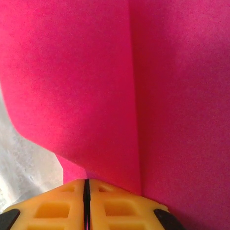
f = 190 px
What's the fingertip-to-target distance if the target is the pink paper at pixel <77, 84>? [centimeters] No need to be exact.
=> 5 centimeters
